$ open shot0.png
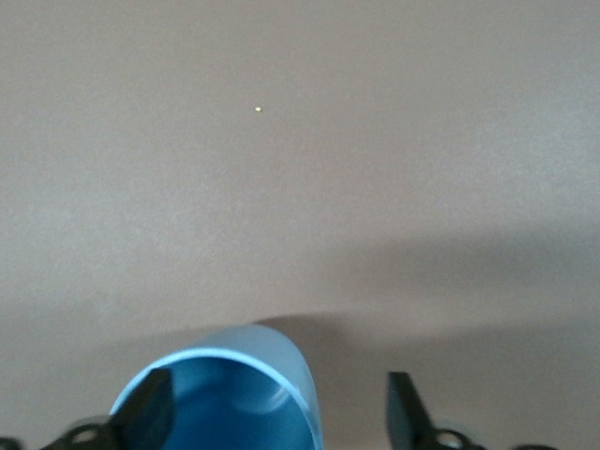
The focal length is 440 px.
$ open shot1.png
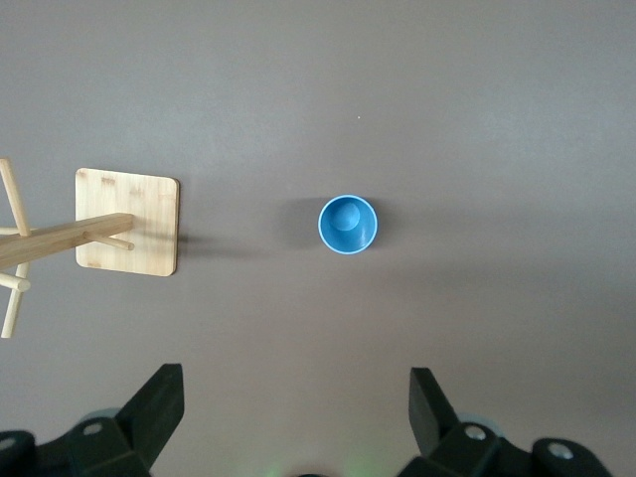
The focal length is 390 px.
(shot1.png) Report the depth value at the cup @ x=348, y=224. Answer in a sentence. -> From where the picture was taken, the cup @ x=348, y=224 is about 617mm away.
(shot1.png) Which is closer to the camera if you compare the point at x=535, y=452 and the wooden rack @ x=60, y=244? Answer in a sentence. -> In the comparison between the point at x=535, y=452 and the wooden rack @ x=60, y=244, the closer to the camera is the point at x=535, y=452.
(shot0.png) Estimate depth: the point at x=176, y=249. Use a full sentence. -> The distance from the camera to the point at x=176, y=249 comes out to 258mm.
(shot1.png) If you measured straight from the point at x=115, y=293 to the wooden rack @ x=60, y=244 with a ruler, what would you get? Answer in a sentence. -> Going straight from the point at x=115, y=293 to the wooden rack @ x=60, y=244 covers 233mm.
